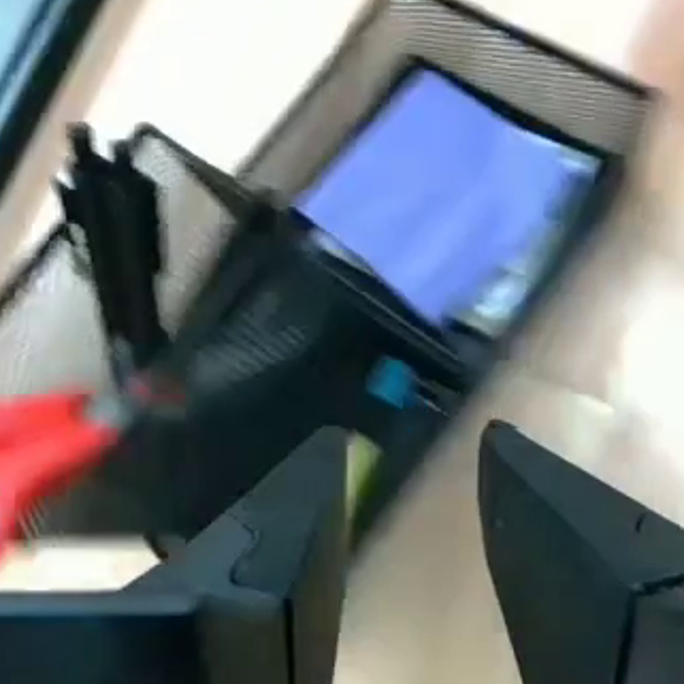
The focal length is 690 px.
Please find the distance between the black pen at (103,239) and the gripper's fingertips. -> The black pen at (103,239) is 0.110 meters away.
